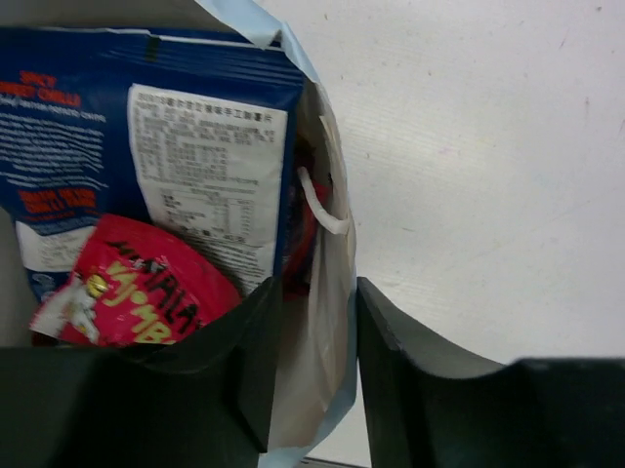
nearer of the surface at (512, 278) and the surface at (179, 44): surface at (179, 44)
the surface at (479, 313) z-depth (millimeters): 399
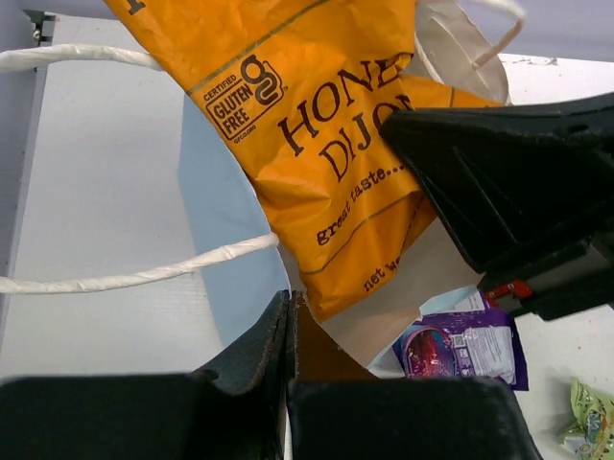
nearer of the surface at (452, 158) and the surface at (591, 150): surface at (591, 150)
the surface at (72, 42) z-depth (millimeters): 438
